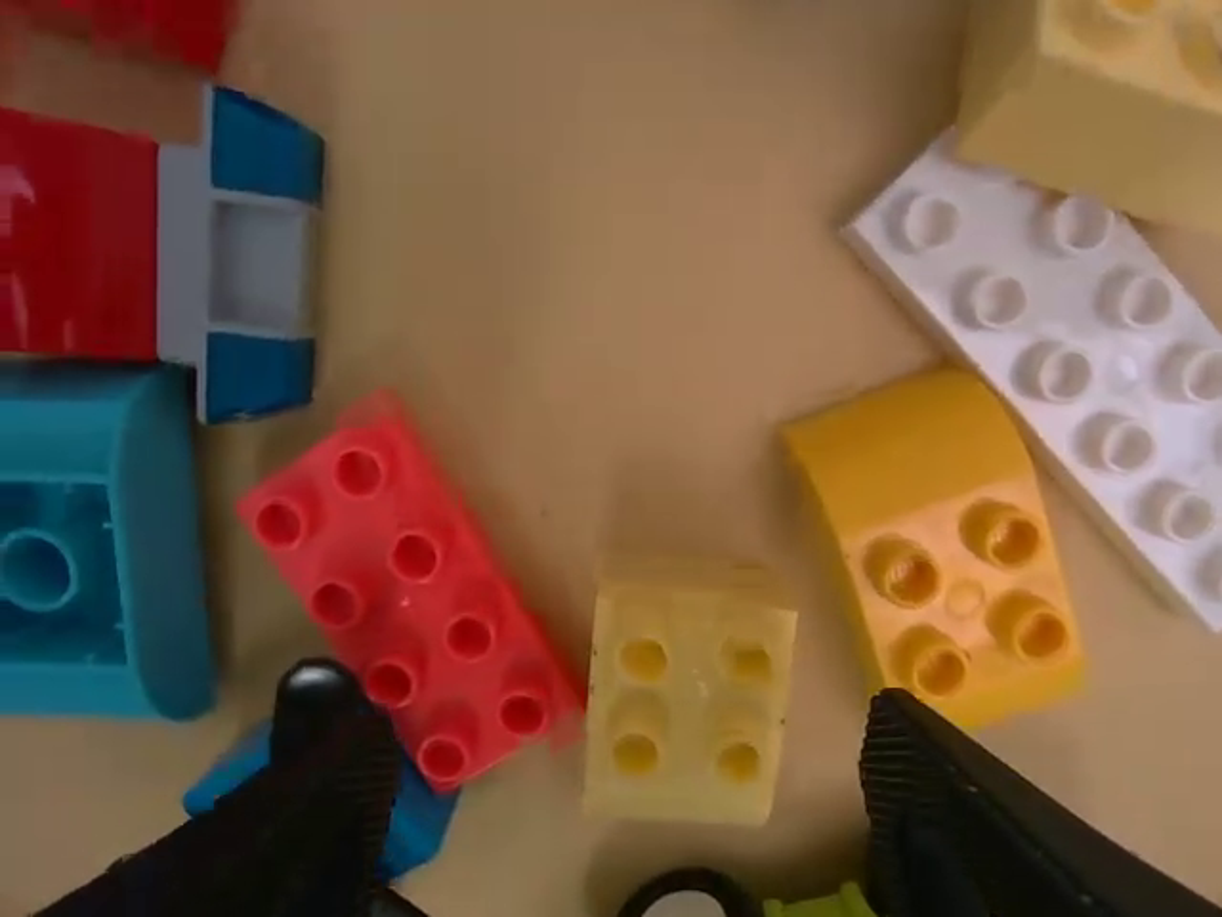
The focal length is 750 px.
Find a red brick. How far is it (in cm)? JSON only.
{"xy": [411, 595], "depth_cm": 12.8}
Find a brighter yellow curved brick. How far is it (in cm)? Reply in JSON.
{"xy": [940, 545], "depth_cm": 11.8}
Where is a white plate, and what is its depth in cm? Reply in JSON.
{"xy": [1060, 352], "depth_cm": 12.0}
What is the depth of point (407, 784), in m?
0.130
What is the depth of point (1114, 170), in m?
0.108
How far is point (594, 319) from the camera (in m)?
0.131
